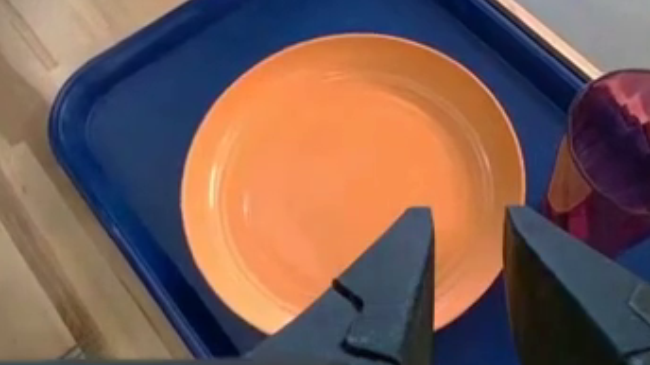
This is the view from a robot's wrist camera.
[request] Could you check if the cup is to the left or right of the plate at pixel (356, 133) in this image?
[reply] Right.
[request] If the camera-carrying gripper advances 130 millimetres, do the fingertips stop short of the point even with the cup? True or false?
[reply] True.
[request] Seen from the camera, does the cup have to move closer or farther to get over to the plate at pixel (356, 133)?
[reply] Farther.
